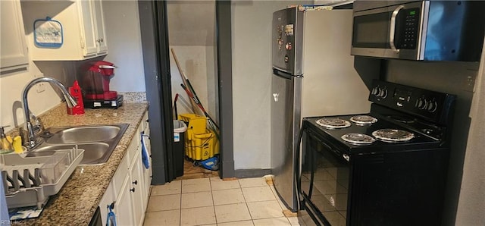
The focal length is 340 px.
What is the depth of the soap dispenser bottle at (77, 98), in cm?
261.5
